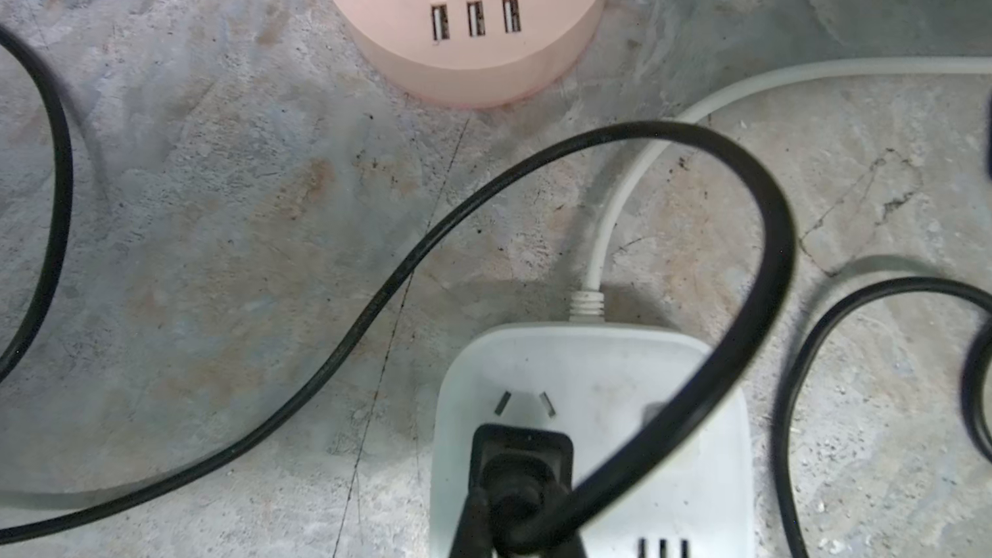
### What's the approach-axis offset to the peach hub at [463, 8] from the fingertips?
10.2 centimetres

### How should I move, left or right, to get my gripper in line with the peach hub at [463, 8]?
Left

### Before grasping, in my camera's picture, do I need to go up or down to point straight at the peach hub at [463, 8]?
Up

